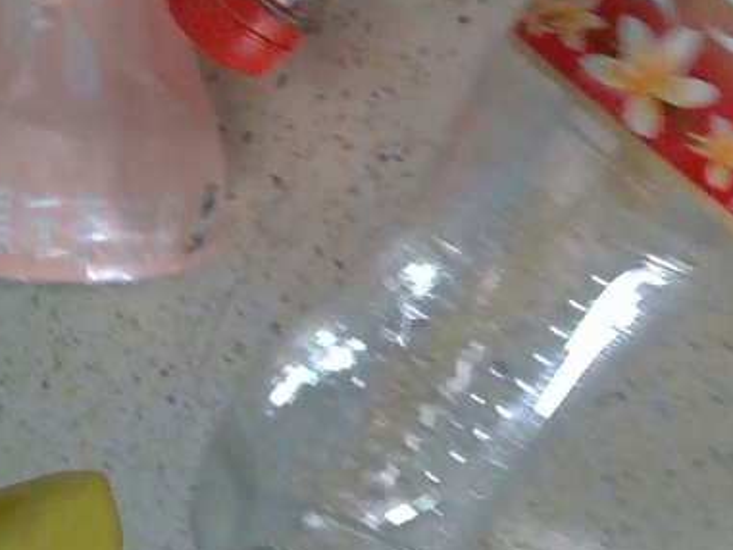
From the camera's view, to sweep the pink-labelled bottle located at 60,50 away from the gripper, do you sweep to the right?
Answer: No.
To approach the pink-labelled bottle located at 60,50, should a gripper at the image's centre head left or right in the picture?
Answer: Left.
